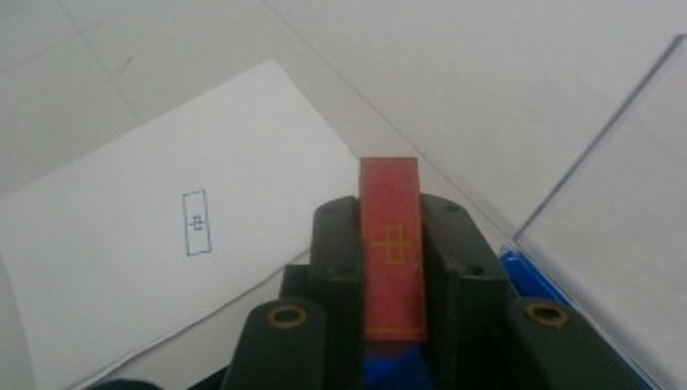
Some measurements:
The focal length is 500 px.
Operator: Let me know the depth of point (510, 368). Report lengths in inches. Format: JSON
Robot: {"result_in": 2.7}
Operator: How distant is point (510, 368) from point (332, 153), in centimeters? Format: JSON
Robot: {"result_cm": 15.8}
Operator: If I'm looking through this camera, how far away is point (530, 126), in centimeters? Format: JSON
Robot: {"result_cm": 22.0}
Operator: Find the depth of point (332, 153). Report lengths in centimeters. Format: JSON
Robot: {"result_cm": 21.8}
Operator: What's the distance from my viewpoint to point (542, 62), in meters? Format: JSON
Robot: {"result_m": 0.240}
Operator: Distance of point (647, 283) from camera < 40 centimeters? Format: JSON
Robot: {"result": true}
